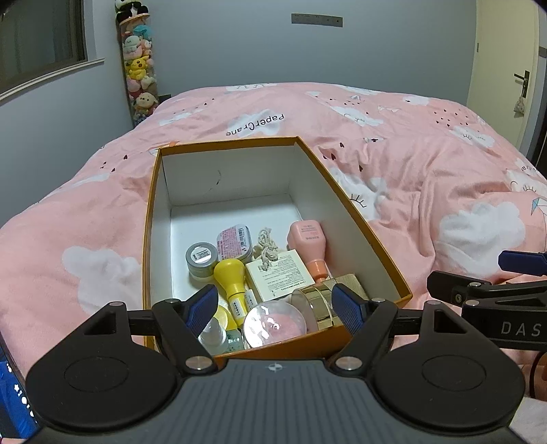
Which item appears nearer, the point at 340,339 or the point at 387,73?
the point at 340,339

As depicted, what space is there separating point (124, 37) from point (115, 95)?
1.664ft

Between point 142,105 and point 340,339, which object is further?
point 142,105

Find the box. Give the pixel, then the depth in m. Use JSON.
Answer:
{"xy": [356, 212], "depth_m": 0.262}

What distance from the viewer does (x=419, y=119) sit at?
0.864 m

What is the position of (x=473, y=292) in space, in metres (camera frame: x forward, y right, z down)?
(0.099, 0.102, 0.033)

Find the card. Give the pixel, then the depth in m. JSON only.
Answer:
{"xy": [279, 275], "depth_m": 0.300}

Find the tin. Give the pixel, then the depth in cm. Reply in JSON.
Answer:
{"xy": [234, 241], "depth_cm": 33.2}

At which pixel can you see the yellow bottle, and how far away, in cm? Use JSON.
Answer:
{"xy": [232, 280], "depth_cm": 29.0}

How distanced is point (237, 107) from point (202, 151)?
1.481 ft

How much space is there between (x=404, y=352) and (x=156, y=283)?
8.55 inches

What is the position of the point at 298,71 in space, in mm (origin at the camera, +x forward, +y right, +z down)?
(1803, 193, -1277)

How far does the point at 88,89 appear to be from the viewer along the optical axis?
3.896ft

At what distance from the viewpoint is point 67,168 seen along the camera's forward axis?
3.731ft

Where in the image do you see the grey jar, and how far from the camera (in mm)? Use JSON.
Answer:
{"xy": [202, 258], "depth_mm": 301}

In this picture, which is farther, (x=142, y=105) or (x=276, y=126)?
(x=142, y=105)

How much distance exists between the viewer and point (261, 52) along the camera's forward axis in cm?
169.0

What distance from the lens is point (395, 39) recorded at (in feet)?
5.137

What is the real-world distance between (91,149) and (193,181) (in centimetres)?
155.2

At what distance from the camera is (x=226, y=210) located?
1.346 ft

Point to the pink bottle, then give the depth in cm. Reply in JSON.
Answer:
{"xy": [309, 244], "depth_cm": 32.4}

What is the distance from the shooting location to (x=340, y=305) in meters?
0.127

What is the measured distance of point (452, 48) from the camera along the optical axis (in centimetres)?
151.4
